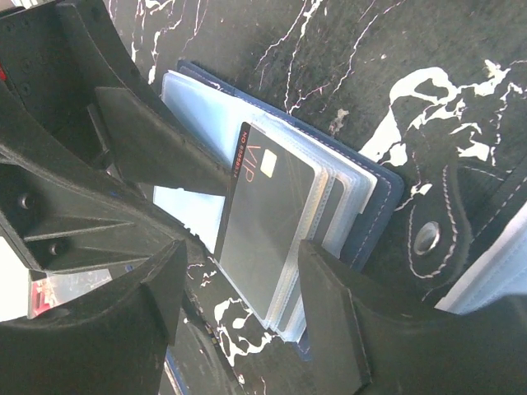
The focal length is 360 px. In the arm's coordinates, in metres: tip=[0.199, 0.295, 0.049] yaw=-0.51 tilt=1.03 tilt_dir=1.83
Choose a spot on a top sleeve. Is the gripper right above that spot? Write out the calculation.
Top sleeve: pixel (268, 214)
Spot straight below the gripper: (278, 236)
Gap right in the image ~ -0.008 m
Gap up in the image ~ 0.008 m
Image right, in the arm's axes = (cos(yaw), sin(yaw)) = (cos(-0.51), sin(-0.51)) = (0.873, -0.488)
Image up, in the arm's axes = (-sin(yaw), cos(yaw)) = (0.488, 0.873)
Move = gap right * image right + gap up * image up = -0.008 * (0.873, -0.488) + 0.008 * (0.488, 0.873) = (-0.003, 0.011) m
Goal = tip + move = (0.199, 0.295) + (-0.003, 0.011) = (0.196, 0.306) m
Distance to move = sqrt((-0.003)**2 + 0.011**2) = 0.011 m
Lined up (within 0.02 m)? 0.011 < 0.02, so yes
